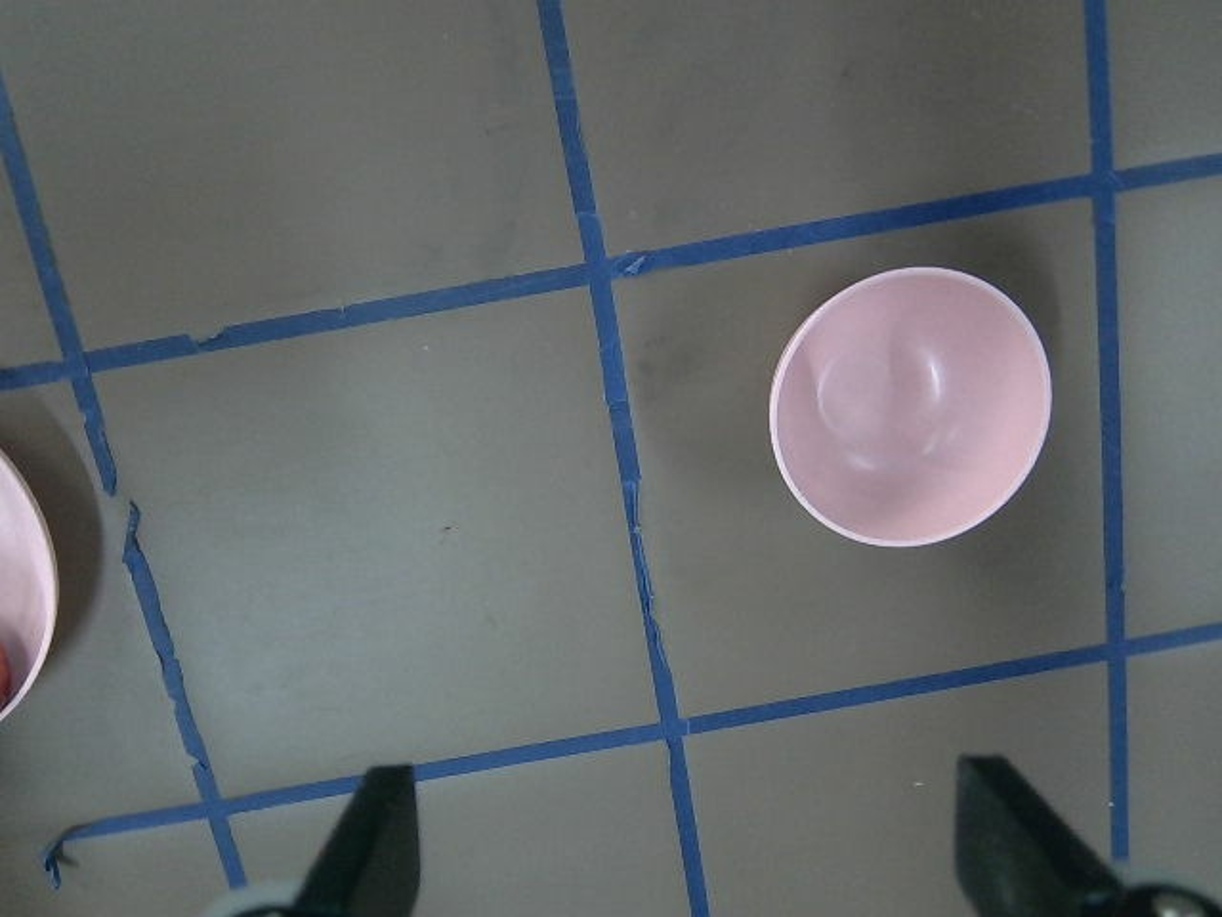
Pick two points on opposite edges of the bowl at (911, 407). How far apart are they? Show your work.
Physical size ≈ 12.0 cm
Edges: (910, 268), (910, 545)
Size in the image = 545 − 268 = 277 px
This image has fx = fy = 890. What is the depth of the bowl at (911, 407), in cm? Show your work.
Depth = focal length × physical size / size in the image = 890 × 12.0 / 277 = 38.6 cm
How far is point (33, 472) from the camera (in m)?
0.416
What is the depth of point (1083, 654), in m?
0.465
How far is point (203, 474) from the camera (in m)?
0.420
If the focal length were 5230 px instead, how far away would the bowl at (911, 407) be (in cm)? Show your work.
Depth = focal length × physical size / size in the image = 5230 × 12.0 / 277 = 226.6 cm
